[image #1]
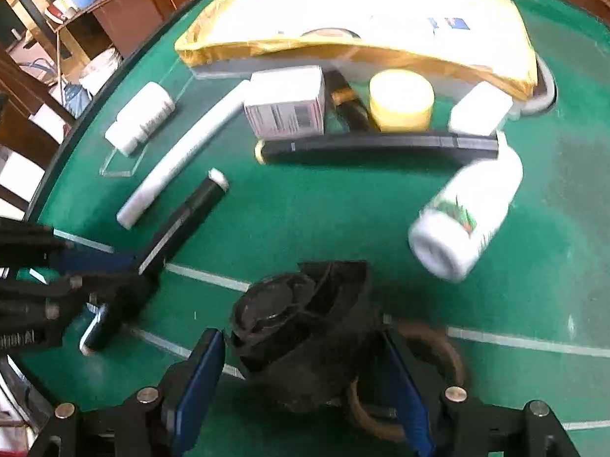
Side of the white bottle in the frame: right.
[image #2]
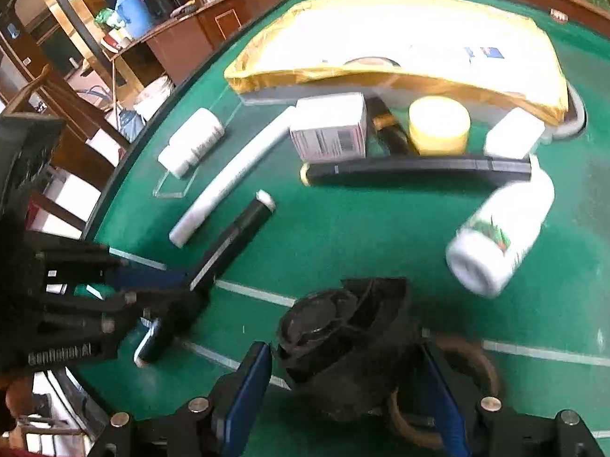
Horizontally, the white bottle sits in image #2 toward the right.
